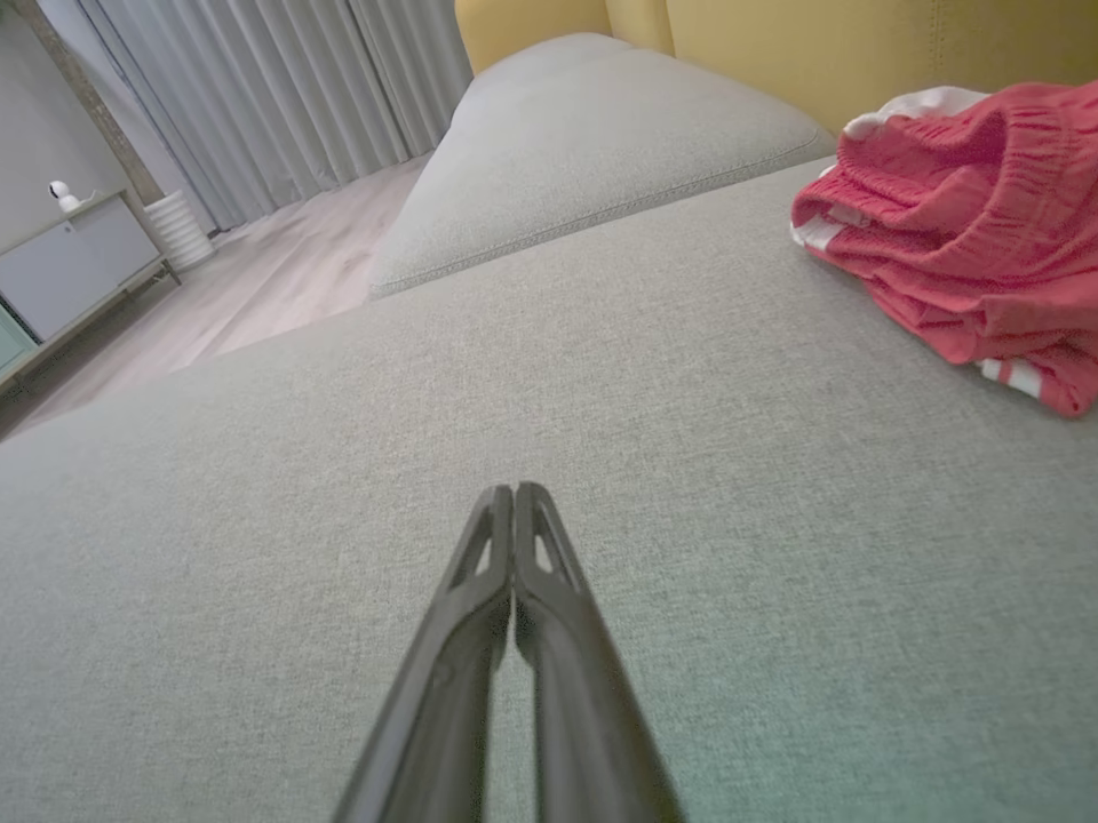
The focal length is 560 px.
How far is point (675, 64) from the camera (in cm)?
95.4
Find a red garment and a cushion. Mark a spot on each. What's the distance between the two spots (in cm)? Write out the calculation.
Red garment: pixel (1027, 218), depth ≈ 16.3 cm
Cushion: pixel (601, 129), depth ≈ 69.5 cm
Offset across the image ≈ 33.8 cm
Depth offset = 69.5 - 16.3 = 53.2 cm
Total distance = √(offset across the image² + depth offset²) = √(33.8² + 53.2²) = 63.0 cm
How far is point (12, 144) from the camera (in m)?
2.477
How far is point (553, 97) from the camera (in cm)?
99.7
